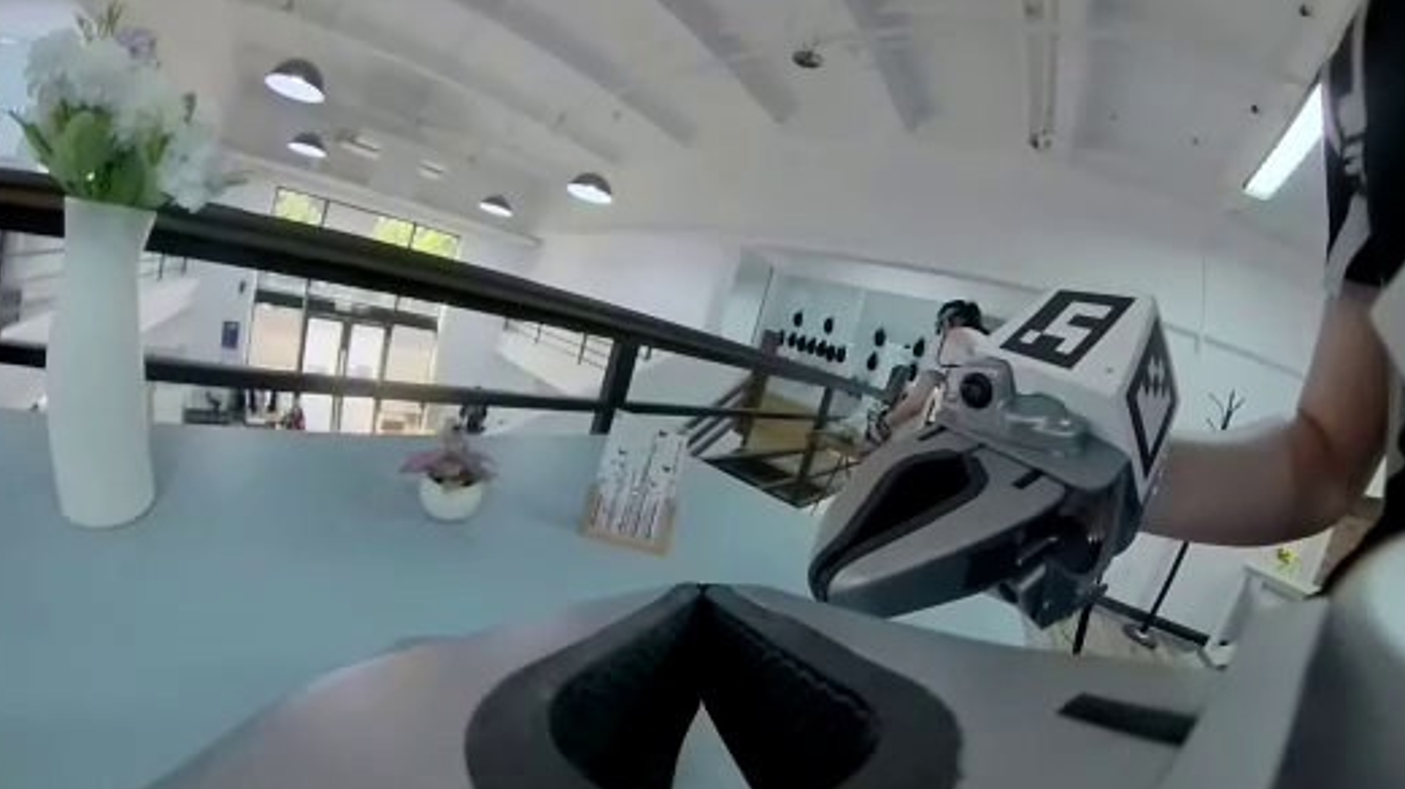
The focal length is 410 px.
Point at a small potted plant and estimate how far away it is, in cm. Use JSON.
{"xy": [452, 482], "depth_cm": 34.6}
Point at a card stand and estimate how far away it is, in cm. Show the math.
Pixel: (636, 487)
Edges: (597, 471), (680, 494)
Apparent size = √((680 - 597)² + (494 - 471)²) = 86 px
Actual size ≈ 9.9 cm
Depth = focal length × actual size / apparent size = 410 × 9.9 / 86 = 47.2 cm
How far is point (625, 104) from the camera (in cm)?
414.1
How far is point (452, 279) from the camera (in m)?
0.60
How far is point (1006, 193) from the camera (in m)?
2.94
